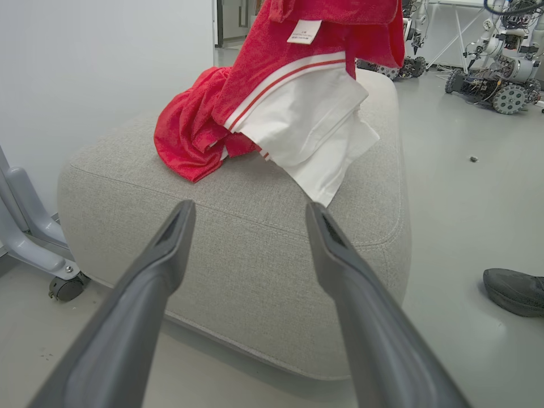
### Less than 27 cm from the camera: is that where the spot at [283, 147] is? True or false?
False.

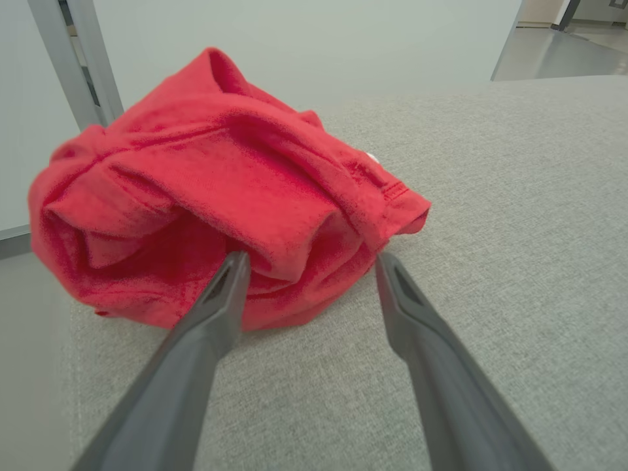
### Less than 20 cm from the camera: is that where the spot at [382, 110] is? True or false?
False.

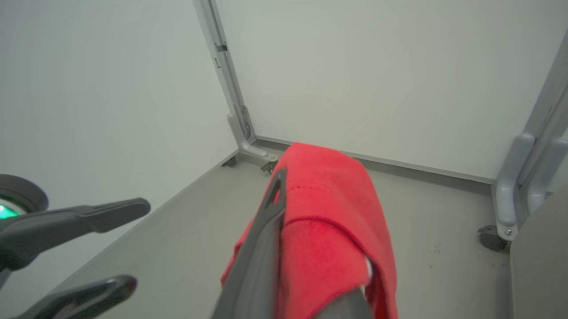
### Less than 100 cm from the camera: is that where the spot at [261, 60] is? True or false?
True.

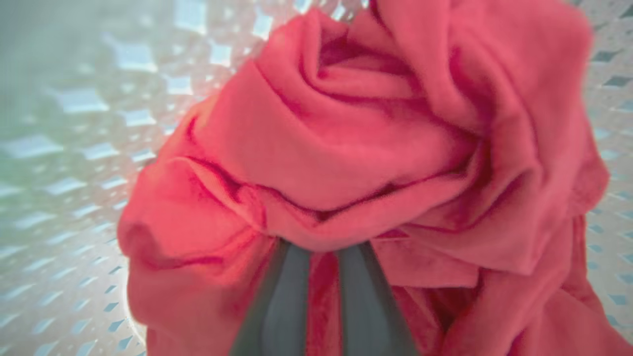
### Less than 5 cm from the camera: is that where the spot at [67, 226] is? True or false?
False.

